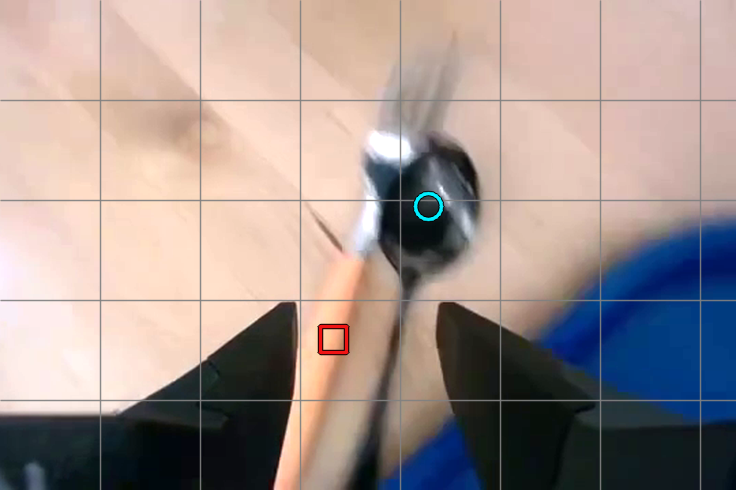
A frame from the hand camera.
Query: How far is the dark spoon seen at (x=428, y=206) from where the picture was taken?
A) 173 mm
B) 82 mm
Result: A
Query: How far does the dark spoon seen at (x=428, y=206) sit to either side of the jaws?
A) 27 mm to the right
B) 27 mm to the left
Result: A
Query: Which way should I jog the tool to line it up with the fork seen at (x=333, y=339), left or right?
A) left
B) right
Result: A
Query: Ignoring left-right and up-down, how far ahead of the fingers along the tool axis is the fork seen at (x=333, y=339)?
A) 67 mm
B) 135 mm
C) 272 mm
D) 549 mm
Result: A
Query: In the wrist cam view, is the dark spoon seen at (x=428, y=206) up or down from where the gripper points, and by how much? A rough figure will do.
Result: 8 mm up
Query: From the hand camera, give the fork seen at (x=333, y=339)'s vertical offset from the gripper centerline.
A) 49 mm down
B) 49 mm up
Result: A
